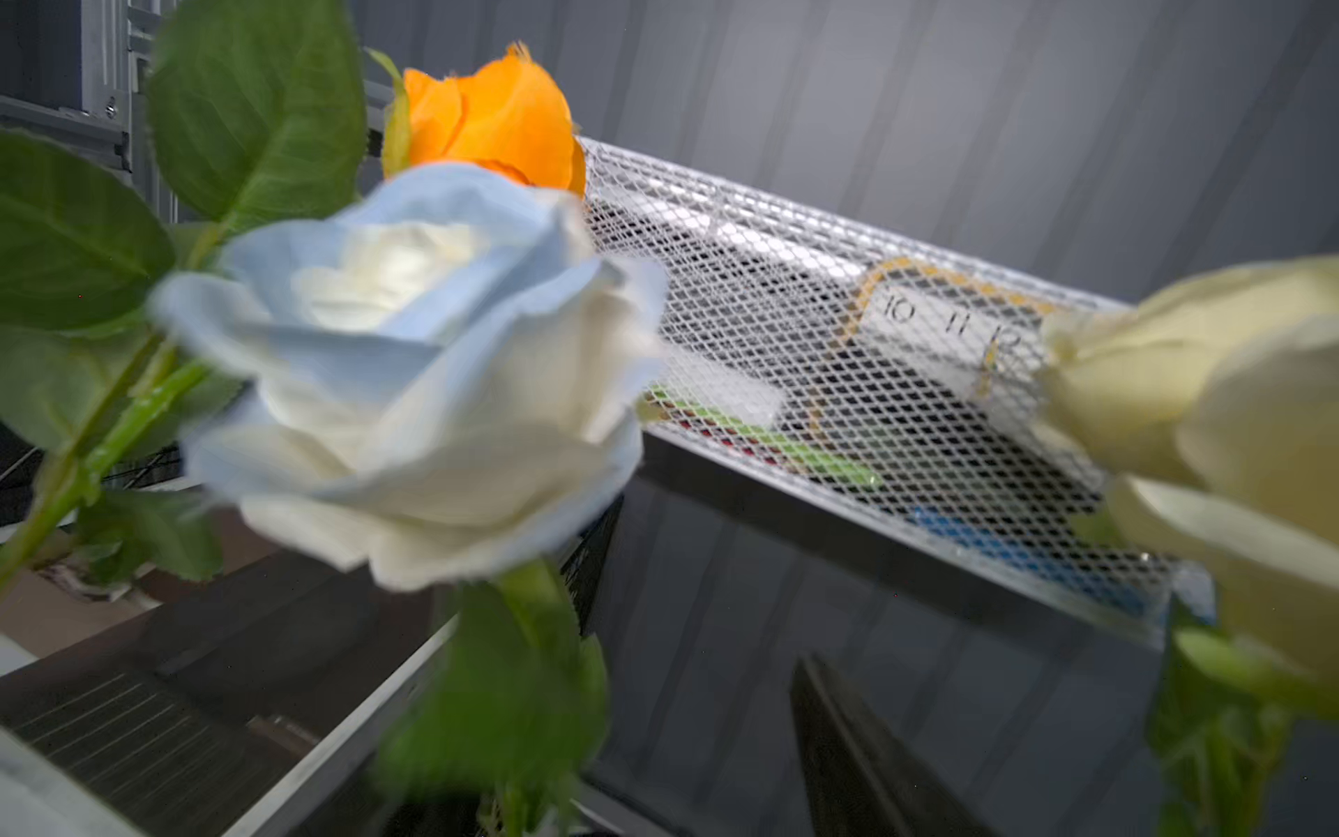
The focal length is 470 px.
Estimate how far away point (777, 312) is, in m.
0.227
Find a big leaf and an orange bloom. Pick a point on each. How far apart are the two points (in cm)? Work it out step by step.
Big leaf: at (258, 109), depth ≈ 10.2 cm
Orange bloom: at (495, 120), depth ≈ 13.2 cm
Difference across the image ≈ 4.5 cm
Depth difference = 13.2 − 10.2 = 3.0 cm
Straight-line distance = √(difference across the image² + depth difference²) = √(4.5² + 3.0²) = 5.4 cm
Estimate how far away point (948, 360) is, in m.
0.202
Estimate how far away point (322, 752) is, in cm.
14.2
